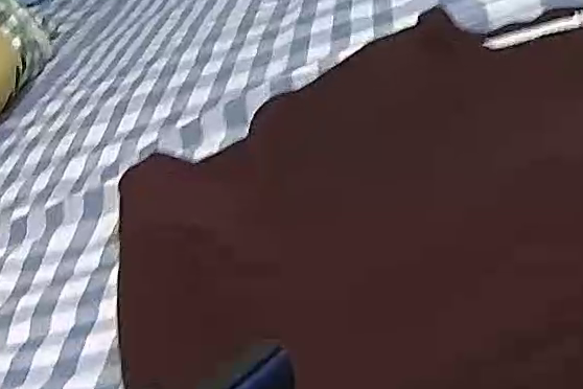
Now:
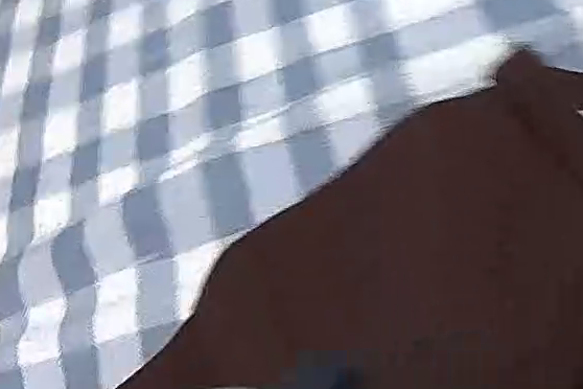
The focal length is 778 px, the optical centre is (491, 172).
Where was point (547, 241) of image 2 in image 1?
[423, 83]
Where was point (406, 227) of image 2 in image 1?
[359, 91]
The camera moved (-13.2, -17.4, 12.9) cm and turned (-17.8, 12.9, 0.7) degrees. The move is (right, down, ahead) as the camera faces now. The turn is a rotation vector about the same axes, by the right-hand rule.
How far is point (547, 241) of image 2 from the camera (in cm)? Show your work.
Match in image 1: (423, 83)
Lens distortion: small
Without the rotation = (423, 83) rotated by (17.8, -12.9, -0.7) degrees = (220, -190)
Disparity in y = -190 - 241 = -431 px
Pixels from centre = -190 - 172 = -362 px
Depth = (focal length * move down - pixels from centre * move ahead) / disparity = (778 * (-17.4) - (-362) * 12.9) / (-431) = (-13537.2 - (-4669.8)) / (-431) = -8867.4 / (-431) = 20.6 cm
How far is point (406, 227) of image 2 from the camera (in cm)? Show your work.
Match in image 1: (359, 91)
Lens distortion: small
Without the rotation = (359, 91) rotated by (17.8, -12.9, -0.7) degrees = (143, -184)
Disparity in y = -184 - 227 = -411 px
Pixels from centre = -184 - 172 = -356 px
Depth = (focal length * move down - pixels from centre * move ahead) / disparity = (778 * (-17.4) - (-356) * 12.9) / (-411) = (-13537.2 - (-4592.4)) / (-411) = -8944.8 / (-411) = 21.8 cm
